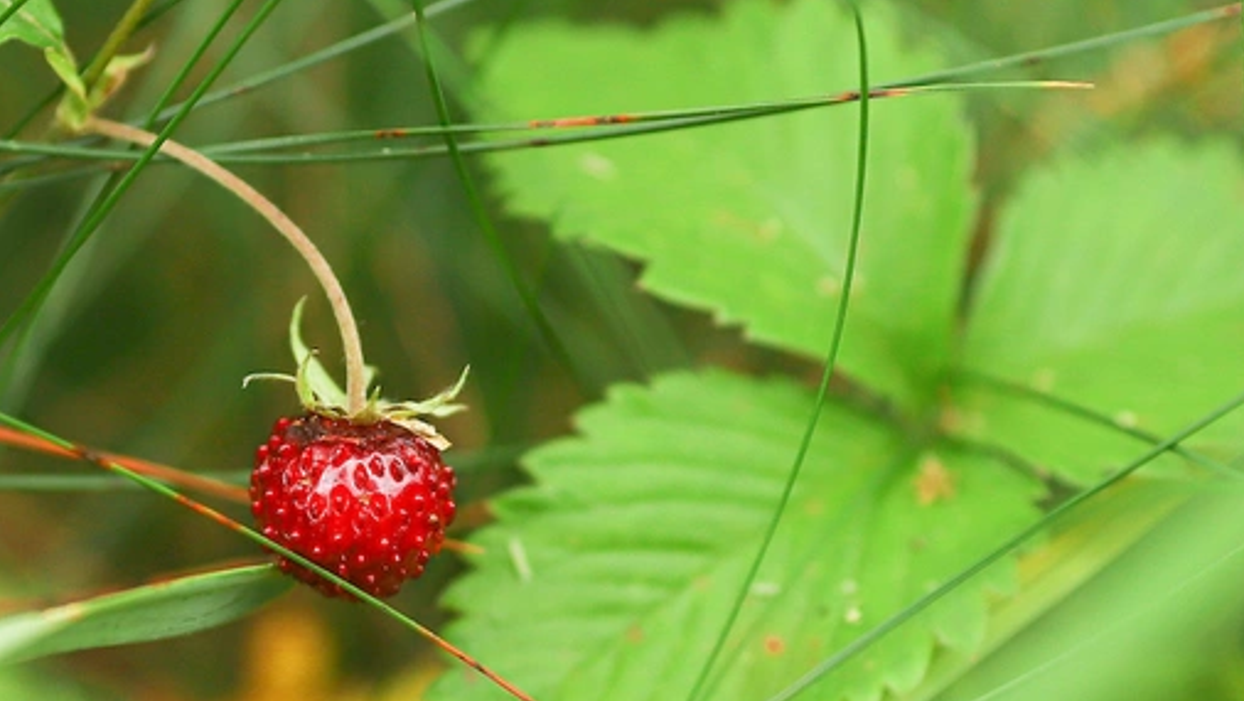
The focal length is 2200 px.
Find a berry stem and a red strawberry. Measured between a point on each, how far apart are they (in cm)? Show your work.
Berry stem: pixel (276, 225), depth ≈ 12.5 cm
Red strawberry: pixel (352, 500), depth ≈ 12.4 cm
Offset in the image plane ≈ 1.6 cm
Depth offset = 12.5 − 12.4 = 0.1 cm
Distance = √(offset in the image plane² + depth offset²) = √(1.6² + 0.1²) = 1.6 cm
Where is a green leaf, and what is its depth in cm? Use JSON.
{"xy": [679, 564], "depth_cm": 15.3}
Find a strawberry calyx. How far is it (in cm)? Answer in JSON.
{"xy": [372, 402], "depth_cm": 12.9}
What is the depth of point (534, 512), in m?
0.153
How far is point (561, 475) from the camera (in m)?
0.154
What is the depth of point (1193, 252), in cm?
18.2
